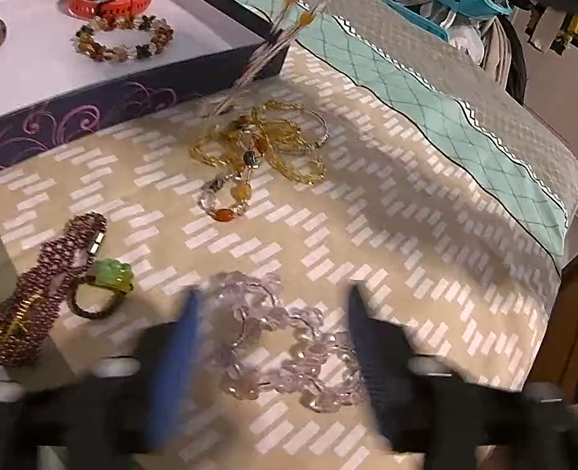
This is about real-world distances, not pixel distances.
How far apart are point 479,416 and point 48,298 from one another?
140 millimetres

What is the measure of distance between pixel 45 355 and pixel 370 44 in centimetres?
38.9

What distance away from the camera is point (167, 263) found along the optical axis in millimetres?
154

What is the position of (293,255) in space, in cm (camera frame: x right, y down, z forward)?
(0.2, 0.9, 17.7)

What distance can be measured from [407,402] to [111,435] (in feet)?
0.190

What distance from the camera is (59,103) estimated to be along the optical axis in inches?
5.85

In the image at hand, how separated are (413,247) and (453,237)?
1.36 inches

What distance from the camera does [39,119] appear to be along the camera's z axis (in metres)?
0.146

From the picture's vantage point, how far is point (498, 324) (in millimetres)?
188

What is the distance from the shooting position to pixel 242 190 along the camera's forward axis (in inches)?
7.52

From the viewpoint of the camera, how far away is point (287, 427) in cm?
12.9

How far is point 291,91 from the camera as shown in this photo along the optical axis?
259 mm

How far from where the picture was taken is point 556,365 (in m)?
0.794

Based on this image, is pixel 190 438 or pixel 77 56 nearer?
pixel 190 438

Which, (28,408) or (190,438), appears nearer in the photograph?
(28,408)

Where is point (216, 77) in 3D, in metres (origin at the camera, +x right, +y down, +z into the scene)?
(-0.044, -0.096, 0.221)

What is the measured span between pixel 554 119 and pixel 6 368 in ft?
7.532

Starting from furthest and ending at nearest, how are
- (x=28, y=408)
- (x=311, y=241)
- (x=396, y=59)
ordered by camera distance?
(x=396, y=59) → (x=311, y=241) → (x=28, y=408)

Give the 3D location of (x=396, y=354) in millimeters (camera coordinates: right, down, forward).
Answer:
(25, 28, 86)

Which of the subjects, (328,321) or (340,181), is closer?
(328,321)

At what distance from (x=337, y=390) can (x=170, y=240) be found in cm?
9.2

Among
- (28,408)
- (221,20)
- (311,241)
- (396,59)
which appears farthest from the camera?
(396,59)

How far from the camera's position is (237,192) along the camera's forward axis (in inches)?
7.45
